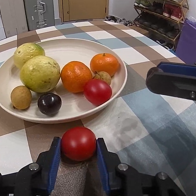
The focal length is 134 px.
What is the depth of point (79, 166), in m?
0.14
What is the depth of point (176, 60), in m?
0.32
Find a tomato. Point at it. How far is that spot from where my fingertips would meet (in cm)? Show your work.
Where the fingertips would meet: pixel (78, 142), depth ≈ 13.1 cm
Tomato: pixel (78, 143), depth ≈ 11.9 cm
Ahead = object depth - fingertip depth = 11.9 - 13.1 = -1.2 cm
Right of the fingertips ≈ 0.0 cm
Down from the fingertips ≈ -0.2 cm
Distance = sqrt(ahead^2 + right^2 + down^2) = sqrt((-1.2)^2 + 0.0^2 + (-0.2)^2) = 1.2 cm
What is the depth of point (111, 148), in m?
0.16
